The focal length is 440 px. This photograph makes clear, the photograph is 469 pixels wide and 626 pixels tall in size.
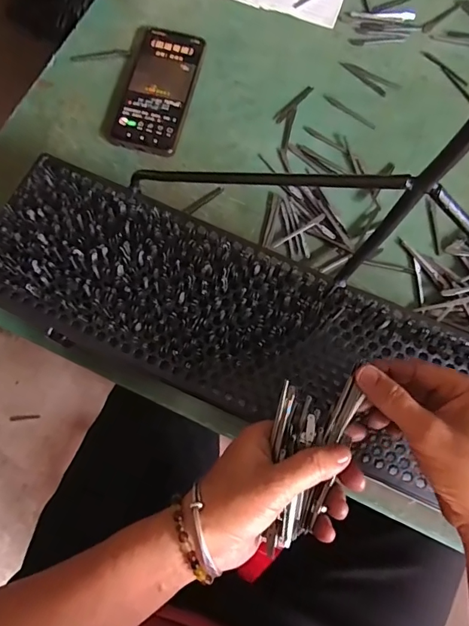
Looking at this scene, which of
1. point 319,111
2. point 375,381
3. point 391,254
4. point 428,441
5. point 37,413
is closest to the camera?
point 428,441

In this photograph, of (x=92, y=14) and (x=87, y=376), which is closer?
(x=92, y=14)

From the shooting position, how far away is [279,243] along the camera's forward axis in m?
0.463

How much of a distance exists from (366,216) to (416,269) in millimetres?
78

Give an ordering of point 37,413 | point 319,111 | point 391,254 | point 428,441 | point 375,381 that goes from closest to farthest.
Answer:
point 428,441
point 375,381
point 391,254
point 319,111
point 37,413

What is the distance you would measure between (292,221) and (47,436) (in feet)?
2.601

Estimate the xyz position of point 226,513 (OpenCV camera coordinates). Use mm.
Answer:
(-5, 121, 265)

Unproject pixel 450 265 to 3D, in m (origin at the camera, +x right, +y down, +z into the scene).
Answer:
(0.228, -0.050, 0.465)

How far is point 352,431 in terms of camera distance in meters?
0.318

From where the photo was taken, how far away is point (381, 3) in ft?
1.849

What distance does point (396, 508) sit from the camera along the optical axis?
15.88 inches

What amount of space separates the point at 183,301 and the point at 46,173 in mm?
174

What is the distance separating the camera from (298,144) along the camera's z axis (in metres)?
0.503

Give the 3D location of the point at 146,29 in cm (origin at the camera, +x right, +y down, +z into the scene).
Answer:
(-10.5, -34.0, 52.6)

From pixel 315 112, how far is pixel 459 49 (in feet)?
0.694

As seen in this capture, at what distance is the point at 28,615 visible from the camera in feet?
0.876

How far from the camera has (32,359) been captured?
1015 mm

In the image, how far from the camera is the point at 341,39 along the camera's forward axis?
54.8 cm

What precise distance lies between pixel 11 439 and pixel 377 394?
94.3 centimetres

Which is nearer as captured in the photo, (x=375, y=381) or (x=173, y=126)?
(x=375, y=381)

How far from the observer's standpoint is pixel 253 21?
55.3 centimetres

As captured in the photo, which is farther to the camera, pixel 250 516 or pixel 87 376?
pixel 87 376

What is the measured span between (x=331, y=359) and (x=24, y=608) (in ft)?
0.905
